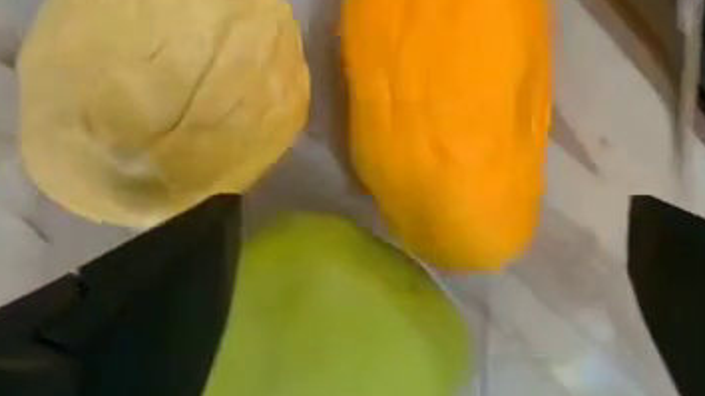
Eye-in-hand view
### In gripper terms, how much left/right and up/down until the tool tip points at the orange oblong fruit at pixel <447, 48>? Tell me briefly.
I'd say 0.8 cm right and 1.4 cm up.

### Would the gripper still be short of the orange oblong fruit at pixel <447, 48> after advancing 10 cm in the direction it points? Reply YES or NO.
NO

